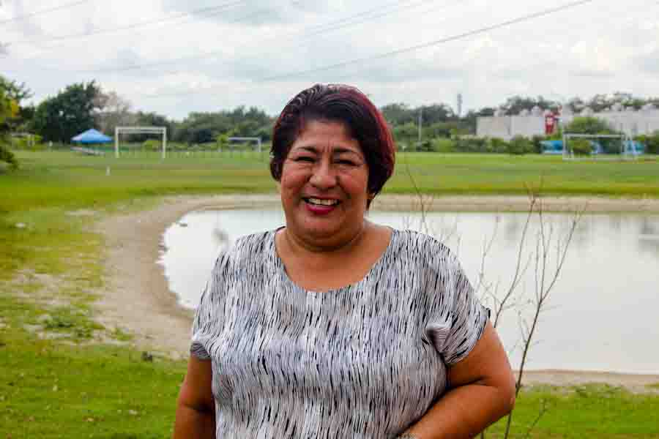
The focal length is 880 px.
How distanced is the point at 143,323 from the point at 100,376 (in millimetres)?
3641

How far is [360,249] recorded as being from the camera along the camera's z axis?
5.73 feet

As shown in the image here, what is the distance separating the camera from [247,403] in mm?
1704

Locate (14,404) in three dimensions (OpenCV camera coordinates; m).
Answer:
(-2.15, 1.26, 6.00)

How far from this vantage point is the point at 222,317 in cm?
176

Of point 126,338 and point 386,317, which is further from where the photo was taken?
point 126,338

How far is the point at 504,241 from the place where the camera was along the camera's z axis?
20.0 meters

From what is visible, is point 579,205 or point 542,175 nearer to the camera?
point 542,175

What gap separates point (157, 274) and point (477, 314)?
14.4 metres

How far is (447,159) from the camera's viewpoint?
56.3 metres

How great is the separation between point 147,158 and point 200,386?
2242 inches

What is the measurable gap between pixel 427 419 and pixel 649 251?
18.6 meters

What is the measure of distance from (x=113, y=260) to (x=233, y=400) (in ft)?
50.9

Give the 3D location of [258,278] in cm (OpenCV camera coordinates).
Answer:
(-14, 12, 176)

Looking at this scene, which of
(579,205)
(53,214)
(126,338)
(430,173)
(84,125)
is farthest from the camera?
(84,125)

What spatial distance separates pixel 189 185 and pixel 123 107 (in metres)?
47.2

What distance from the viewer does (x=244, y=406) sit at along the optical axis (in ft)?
5.60

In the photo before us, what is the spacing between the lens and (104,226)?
21719 mm

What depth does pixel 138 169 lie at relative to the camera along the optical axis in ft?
140

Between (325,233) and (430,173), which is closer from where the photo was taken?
(325,233)

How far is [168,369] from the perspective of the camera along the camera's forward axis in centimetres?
799

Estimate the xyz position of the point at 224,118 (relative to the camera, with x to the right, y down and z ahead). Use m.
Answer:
(-9.21, -8.82, 77.19)

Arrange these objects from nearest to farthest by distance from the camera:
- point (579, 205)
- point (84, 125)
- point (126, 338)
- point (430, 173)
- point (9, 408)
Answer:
point (9, 408) → point (126, 338) → point (579, 205) → point (430, 173) → point (84, 125)
